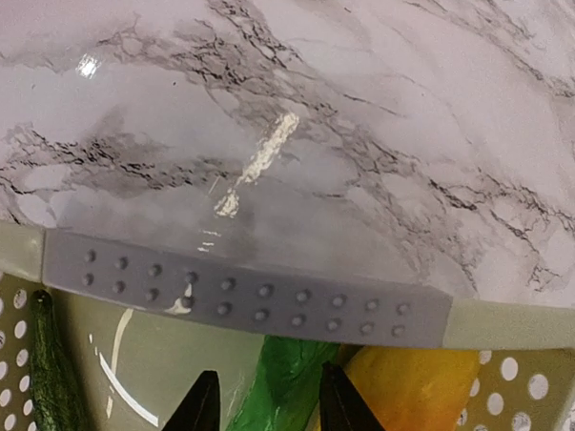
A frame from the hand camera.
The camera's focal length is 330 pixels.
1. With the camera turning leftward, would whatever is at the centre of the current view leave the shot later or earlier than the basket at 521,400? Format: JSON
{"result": "later"}
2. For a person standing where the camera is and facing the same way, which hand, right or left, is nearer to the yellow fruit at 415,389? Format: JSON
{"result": "right"}
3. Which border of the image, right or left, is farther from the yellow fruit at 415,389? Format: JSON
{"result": "left"}
